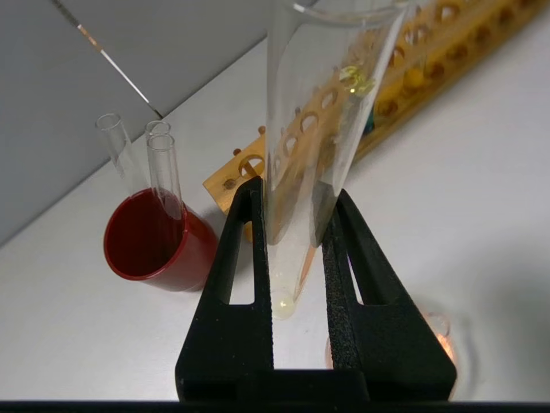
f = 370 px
<question>I'm trying to figure out if the spot at column 175, row 42 or the spot at column 213, row 334 is closer to the camera. Which? Format: JSON</question>
<answer>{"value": "spot at column 213, row 334"}</answer>
<question>What's the camera depth reading for the spot at column 503, row 43 (cm)? Format: JSON</question>
<answer>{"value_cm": 38.8}</answer>
<question>Give the depth of the spot at column 464, row 202 relative to the camera. Measure in cm. Format: JSON</question>
<answer>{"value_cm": 33.7}</answer>
